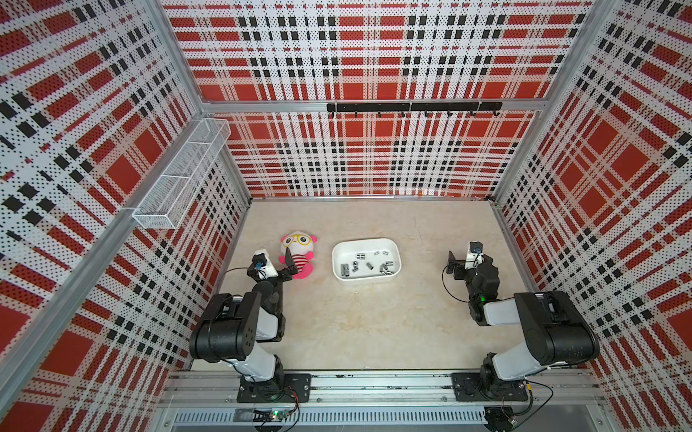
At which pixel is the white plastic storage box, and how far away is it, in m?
(353, 259), 1.017 m
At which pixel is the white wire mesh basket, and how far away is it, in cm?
(164, 207), 69.4 cm
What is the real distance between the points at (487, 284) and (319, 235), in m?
0.662
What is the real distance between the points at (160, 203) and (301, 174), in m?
0.595
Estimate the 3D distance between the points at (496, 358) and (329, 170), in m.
0.913
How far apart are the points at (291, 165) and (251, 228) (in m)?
0.325
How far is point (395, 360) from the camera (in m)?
0.800
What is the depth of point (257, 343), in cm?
67.3
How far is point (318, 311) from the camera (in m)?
0.896
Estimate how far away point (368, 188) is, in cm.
128.0
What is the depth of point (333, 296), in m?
0.931
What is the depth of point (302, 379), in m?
0.765
